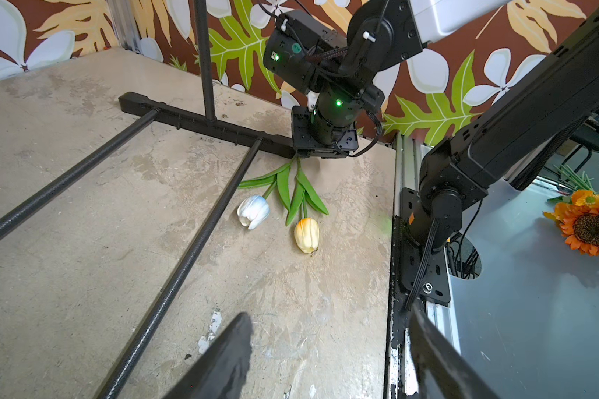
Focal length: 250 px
Question: From fingertips to the white-blue tulip at (253, 209), what's the distance? (Unit: inches) A rough figure will do.
Answer: About 10 inches.

Question: How much approach distance remains between the fingertips and the yellow tulip at (307, 226)? (Unit: inches) A rough figure will do.
Answer: About 8 inches.

